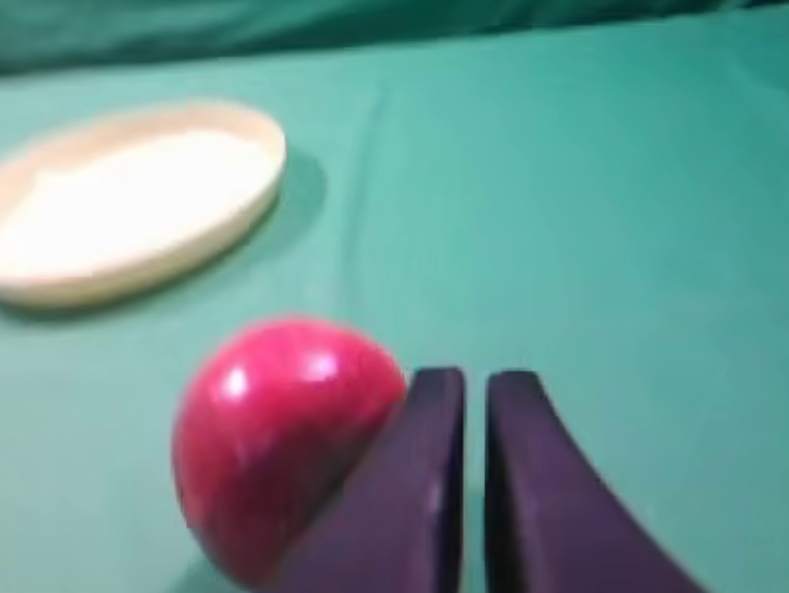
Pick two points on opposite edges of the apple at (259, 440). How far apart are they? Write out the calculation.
Real size ≈ 7.5 cm
Edge pixels: (191, 529), (347, 328)
Apparent size = √((347 − 191)² + (529 − 328)²) = 254 px
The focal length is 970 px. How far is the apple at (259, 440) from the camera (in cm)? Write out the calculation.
Depth = focal length × real size / apparent size = 970 × 7.5 / 254 = 28.6 cm
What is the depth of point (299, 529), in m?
0.280
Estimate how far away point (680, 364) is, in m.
0.383
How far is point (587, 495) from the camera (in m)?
0.087
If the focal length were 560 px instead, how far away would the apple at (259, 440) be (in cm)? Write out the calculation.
Depth = focal length × real size / apparent size = 560 × 7.5 / 254 = 16.5 cm
